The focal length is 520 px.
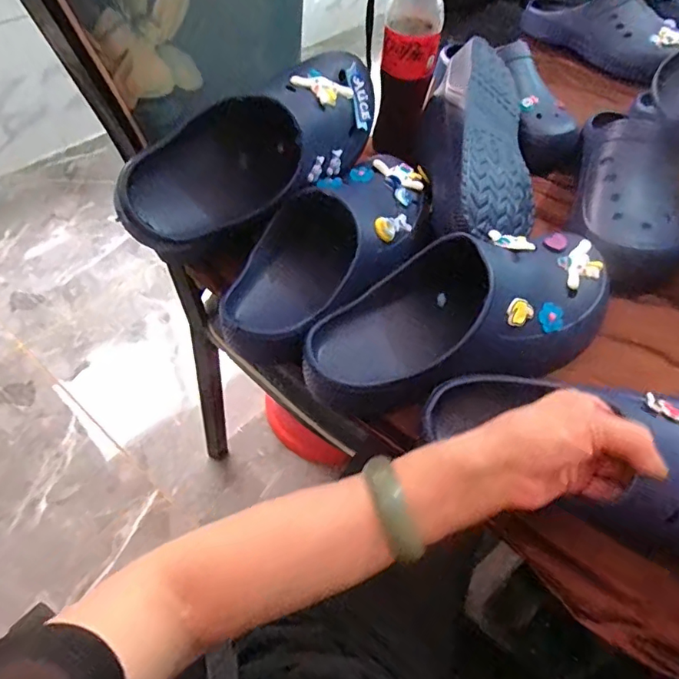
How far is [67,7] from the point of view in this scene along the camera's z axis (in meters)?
0.447

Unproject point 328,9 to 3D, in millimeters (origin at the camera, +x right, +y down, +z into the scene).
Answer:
(-53, -1582, 2491)

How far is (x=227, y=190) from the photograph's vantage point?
52.5 centimetres

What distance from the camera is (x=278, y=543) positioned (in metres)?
0.316

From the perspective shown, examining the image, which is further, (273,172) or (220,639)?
(273,172)

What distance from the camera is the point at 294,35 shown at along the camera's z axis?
718mm

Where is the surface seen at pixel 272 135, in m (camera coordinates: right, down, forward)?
(-0.069, -0.209, 0.533)

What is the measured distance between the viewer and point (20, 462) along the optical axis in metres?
1.065

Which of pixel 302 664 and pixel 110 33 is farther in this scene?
pixel 110 33

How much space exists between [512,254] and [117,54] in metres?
0.398

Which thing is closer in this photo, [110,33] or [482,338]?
[482,338]

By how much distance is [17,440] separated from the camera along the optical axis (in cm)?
108.0

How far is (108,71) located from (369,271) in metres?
0.302

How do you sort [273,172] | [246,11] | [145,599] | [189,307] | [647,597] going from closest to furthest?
1. [145,599]
2. [647,597]
3. [273,172]
4. [246,11]
5. [189,307]

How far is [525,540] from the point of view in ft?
1.301

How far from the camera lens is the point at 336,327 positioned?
46.5 centimetres

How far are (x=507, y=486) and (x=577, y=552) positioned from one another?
0.127 meters

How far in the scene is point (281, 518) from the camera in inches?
12.66

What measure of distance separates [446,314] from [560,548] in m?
0.223

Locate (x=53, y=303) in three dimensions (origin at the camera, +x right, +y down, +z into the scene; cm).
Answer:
(-72.7, -9.1, 132.0)

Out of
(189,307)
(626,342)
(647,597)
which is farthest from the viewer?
(189,307)

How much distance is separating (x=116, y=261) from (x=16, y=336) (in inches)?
12.30

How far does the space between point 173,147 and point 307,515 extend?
349 mm
